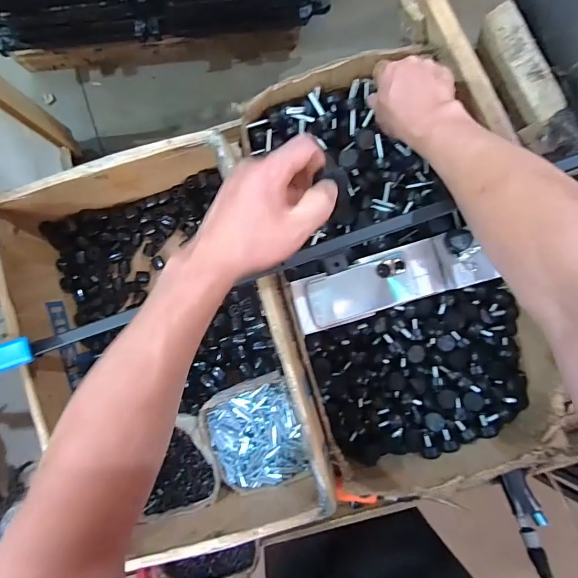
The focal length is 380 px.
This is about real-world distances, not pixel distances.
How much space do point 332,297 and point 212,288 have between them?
11.87 inches

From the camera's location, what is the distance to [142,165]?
50.0 cm

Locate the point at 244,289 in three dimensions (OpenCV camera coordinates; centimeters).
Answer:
(-7.6, 0.2, 60.8)

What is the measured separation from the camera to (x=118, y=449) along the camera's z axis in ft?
0.89

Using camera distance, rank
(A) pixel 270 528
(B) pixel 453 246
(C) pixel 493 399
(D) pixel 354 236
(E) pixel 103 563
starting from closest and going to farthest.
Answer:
1. (E) pixel 103 563
2. (D) pixel 354 236
3. (A) pixel 270 528
4. (B) pixel 453 246
5. (C) pixel 493 399

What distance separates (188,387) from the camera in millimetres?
617

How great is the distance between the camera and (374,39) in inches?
49.39

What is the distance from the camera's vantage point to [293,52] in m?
1.33

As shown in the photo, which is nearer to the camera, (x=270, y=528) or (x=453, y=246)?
(x=270, y=528)

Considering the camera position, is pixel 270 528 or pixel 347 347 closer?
pixel 270 528

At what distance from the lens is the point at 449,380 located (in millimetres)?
608

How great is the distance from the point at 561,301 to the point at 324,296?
32.1cm

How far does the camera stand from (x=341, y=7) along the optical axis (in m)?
1.22

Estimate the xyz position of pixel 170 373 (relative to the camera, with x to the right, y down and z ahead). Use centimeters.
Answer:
(-9.7, 6.8, 29.7)

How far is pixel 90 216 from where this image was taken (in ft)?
1.97

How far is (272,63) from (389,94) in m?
1.08

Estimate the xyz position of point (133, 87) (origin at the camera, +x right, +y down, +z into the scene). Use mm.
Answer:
(-574, -734, 1323)

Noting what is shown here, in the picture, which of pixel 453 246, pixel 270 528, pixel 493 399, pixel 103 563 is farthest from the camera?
pixel 493 399

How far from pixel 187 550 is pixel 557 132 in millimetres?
722

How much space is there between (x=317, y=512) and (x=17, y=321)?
0.46m

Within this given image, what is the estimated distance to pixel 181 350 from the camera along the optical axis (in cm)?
30.2

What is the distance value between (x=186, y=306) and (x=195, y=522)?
403mm

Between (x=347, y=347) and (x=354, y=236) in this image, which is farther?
(x=347, y=347)
